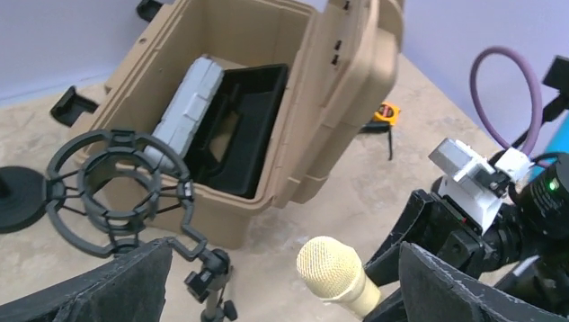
**What's the camera depth reading for the spot at pixel (273, 81)? Report lengths in mm. Use a full sentence.**
The distance between the lens and the spot at pixel (273, 81) is 692 millimeters.

**Estimate the distance that separates the spot at pixel (425, 22) and the shock-mount stand seen at (120, 190). Report lengths in mm. Use a full sentence.**
The actual distance between the spot at pixel (425, 22) and the shock-mount stand seen at (120, 190) is close to 791 millimeters.

**Camera-wise, the spot at pixel (425, 22) or the shock-mount stand seen at (120, 190), which is closer? Use a full sentence.**
Of the spot at pixel (425, 22) and the shock-mount stand seen at (120, 190), the shallower in depth is the shock-mount stand seen at (120, 190).

**So how much further back is the spot at pixel (18, 237) than the spot at pixel (136, 137), then? Report lengths in mm. Use a full sentence.**
The camera's distance to the spot at pixel (18, 237) is greater than its distance to the spot at pixel (136, 137) by 262 millimeters.

**Report the depth difference of the spot at pixel (542, 282) with respect to the spot at pixel (520, 234). Report lengths in mm. Use a full sentence.**
Seen from the camera, the spot at pixel (542, 282) lies further off than the spot at pixel (520, 234) by about 217 millimeters.

**What's the depth of the spot at pixel (530, 301) in this frame? Report lengths in mm. Use a full sentence.**
The spot at pixel (530, 301) lies at roughly 571 millimeters from the camera.

